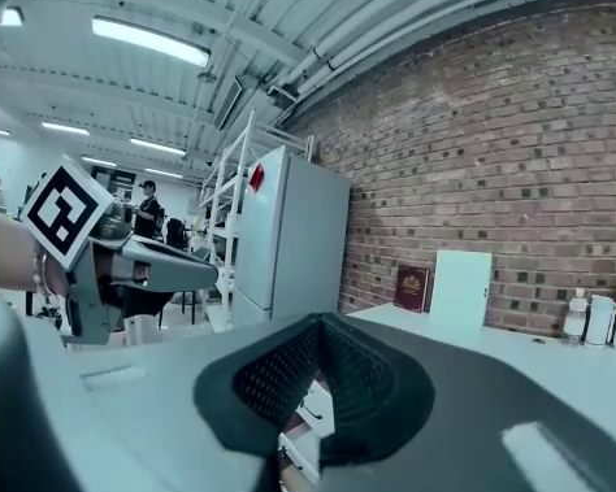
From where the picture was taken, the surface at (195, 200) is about 522 centimetres away.
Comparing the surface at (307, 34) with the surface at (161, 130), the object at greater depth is the surface at (161, 130).
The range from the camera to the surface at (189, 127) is 311 centimetres.
